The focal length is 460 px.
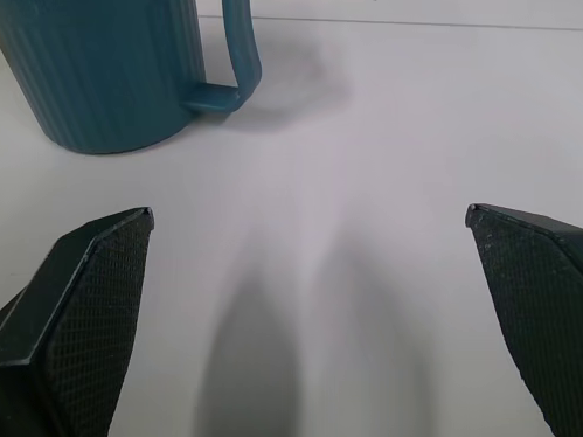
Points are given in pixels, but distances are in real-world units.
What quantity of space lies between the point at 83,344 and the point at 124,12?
12.4 centimetres

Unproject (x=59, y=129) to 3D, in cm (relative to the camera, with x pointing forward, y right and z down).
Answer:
(17.7, -9.2, -3.6)

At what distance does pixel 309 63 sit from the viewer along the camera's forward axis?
235 millimetres

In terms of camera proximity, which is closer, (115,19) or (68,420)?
(68,420)

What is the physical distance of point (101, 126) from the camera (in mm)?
172

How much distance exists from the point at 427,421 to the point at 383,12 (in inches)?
9.77

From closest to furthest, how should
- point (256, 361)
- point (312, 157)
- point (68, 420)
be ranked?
point (68, 420), point (256, 361), point (312, 157)

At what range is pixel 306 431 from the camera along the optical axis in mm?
112

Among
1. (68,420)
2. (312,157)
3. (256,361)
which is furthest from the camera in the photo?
(312,157)

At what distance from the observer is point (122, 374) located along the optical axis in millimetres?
78

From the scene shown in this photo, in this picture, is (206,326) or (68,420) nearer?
(68,420)

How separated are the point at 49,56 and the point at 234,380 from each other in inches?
4.86

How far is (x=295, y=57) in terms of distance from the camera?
0.791ft

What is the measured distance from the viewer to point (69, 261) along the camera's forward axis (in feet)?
0.226

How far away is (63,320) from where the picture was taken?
0.061m

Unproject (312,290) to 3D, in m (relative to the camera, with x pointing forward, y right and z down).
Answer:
(0.139, 0.006, 0.021)

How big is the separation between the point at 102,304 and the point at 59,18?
0.377 feet

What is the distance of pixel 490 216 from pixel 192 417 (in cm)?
8.3

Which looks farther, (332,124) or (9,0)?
(332,124)

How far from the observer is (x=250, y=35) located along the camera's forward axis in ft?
0.550

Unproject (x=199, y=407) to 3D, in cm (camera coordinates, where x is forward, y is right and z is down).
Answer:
(11.5, -2.3, 4.7)

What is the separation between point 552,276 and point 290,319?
7.4 centimetres

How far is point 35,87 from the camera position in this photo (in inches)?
6.49
